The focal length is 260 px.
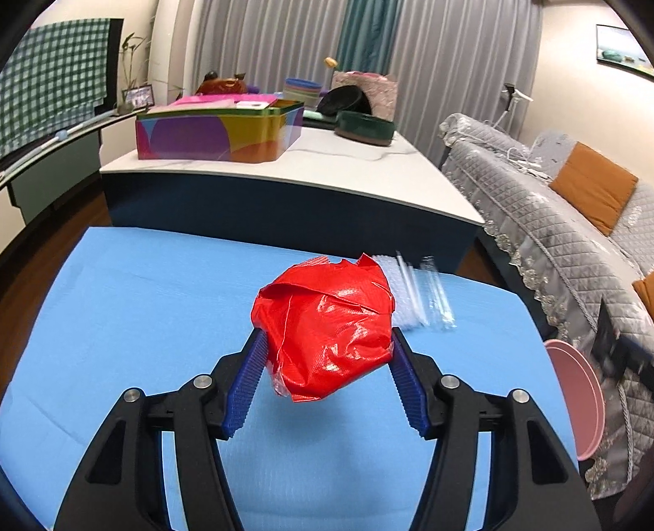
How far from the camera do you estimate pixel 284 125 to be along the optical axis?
1.041 ft

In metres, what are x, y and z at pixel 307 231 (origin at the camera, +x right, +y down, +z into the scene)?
(-0.024, -0.043, 0.316)

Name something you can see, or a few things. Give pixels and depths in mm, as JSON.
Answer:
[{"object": "blue table", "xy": [133, 296], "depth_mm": 230}]

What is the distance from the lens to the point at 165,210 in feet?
1.008

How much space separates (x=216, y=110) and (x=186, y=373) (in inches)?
11.73

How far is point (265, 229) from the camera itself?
12.56 inches

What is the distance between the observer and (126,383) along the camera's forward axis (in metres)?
0.157

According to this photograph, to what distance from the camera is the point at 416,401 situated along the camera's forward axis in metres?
0.072

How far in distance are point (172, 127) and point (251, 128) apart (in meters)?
0.120

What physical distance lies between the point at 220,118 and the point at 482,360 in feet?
1.419

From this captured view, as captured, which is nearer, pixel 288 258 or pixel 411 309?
pixel 411 309

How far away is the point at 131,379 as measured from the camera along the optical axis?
0.531 ft

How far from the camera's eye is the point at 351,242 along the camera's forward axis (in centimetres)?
32.2

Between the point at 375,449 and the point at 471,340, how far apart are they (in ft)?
0.587

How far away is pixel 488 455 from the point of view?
0.153 m

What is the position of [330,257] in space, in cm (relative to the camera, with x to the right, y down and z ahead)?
(0.5, -1.0, 33.2)

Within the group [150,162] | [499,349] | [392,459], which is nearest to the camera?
[392,459]

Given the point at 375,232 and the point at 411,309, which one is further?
the point at 375,232
